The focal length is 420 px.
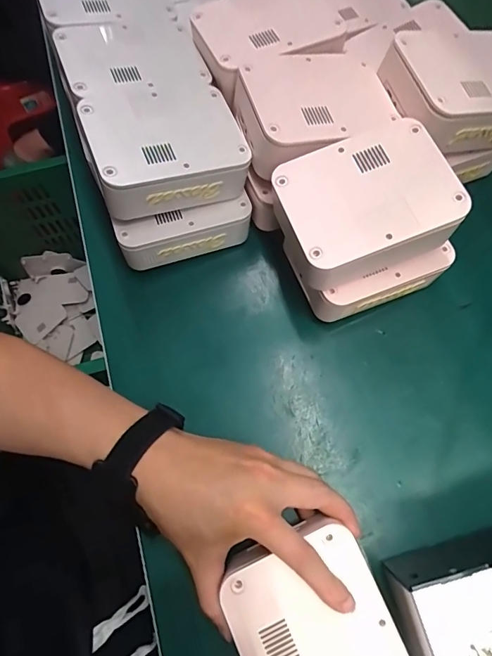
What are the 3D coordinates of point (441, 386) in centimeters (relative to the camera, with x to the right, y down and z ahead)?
(17.3, 5.1, 36.7)

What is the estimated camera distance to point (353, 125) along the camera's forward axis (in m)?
0.33

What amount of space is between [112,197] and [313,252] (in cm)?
16.6

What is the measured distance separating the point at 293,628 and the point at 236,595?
0.136ft

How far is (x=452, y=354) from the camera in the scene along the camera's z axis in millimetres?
378

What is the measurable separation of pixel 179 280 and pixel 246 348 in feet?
0.33

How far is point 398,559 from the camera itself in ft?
1.07

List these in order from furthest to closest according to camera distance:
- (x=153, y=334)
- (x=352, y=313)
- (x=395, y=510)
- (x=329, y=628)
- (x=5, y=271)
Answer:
(x=5, y=271), (x=153, y=334), (x=352, y=313), (x=395, y=510), (x=329, y=628)

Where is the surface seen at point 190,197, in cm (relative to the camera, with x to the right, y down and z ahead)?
(-4.8, -11.4, 36.1)

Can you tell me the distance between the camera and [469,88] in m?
0.33

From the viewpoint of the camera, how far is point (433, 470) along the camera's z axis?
34.7 cm

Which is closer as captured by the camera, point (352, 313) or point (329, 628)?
point (329, 628)

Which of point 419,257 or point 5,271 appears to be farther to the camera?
point 5,271

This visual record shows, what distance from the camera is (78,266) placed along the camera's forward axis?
115.5cm

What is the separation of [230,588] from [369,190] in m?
0.30

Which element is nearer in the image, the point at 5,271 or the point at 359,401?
the point at 359,401

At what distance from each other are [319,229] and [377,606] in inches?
10.25

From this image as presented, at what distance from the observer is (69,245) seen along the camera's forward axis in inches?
42.84

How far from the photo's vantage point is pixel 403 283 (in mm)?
354

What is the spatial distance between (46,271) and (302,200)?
3.340 ft

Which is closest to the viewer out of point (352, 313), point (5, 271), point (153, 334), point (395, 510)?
point (395, 510)

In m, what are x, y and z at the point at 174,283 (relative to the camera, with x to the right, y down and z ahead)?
(-0.073, -0.046, 0.429)

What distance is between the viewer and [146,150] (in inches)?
13.36
